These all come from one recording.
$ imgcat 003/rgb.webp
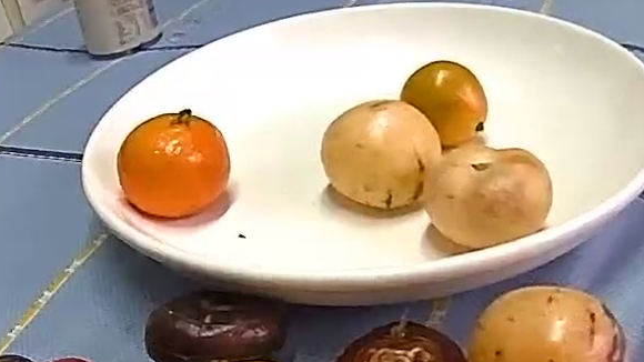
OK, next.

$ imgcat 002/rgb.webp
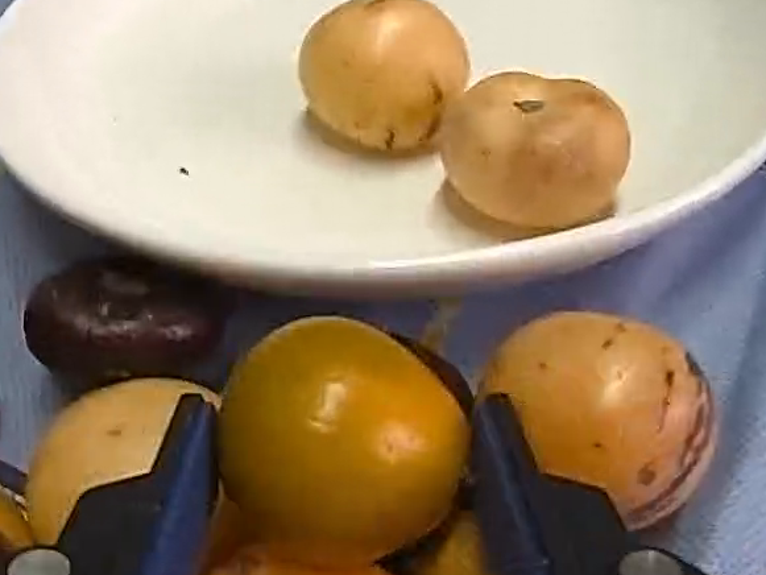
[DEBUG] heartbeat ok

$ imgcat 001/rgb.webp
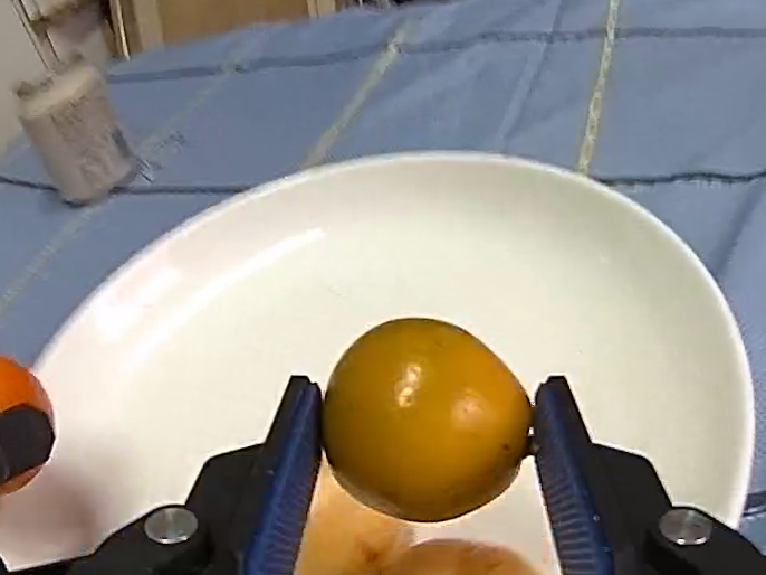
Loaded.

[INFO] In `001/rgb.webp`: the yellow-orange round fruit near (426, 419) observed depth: 10.7 centimeters
